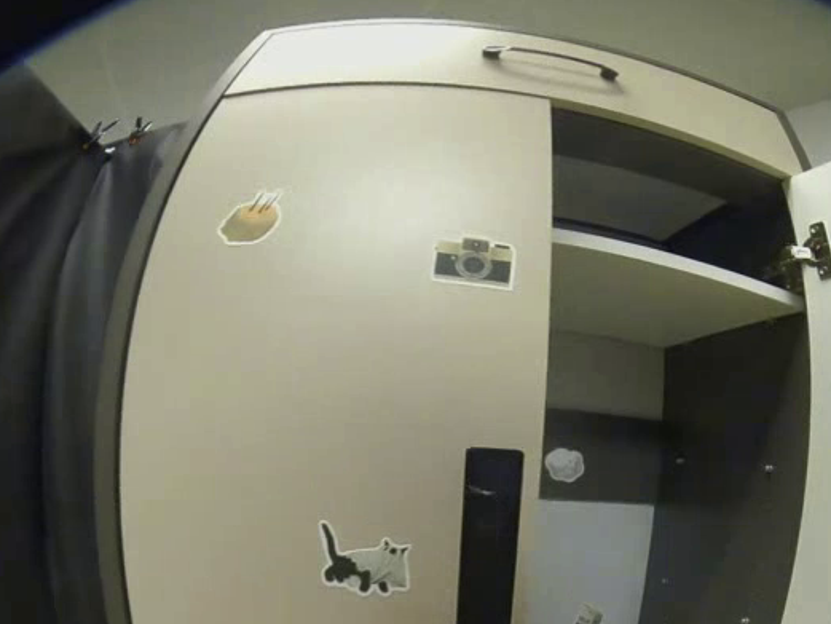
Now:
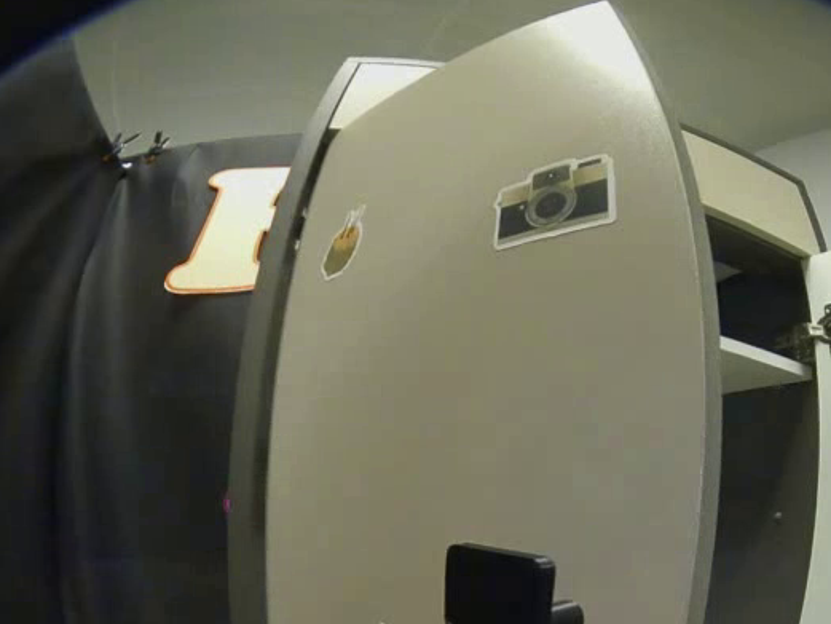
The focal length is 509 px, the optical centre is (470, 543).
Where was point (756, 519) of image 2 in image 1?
[745, 476]
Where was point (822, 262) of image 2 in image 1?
[804, 181]
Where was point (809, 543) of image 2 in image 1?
[801, 503]
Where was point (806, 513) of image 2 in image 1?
[798, 467]
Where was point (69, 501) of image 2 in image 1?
[53, 468]
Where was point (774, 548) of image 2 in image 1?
[763, 509]
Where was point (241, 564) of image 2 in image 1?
[107, 512]
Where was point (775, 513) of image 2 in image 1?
[765, 468]
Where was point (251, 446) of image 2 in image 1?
[114, 396]
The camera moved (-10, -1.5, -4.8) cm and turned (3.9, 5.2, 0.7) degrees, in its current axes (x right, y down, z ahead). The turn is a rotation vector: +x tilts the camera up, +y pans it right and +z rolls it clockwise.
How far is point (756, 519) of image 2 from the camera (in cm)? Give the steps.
Same point in image 1: (745, 476)
Lens distortion: too large to triangulate
Depth ≈ 51.1 cm
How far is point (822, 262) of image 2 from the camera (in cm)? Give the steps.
Same point in image 1: (804, 181)
Lens distortion: too large to triangulate
Depth ≈ 35.6 cm
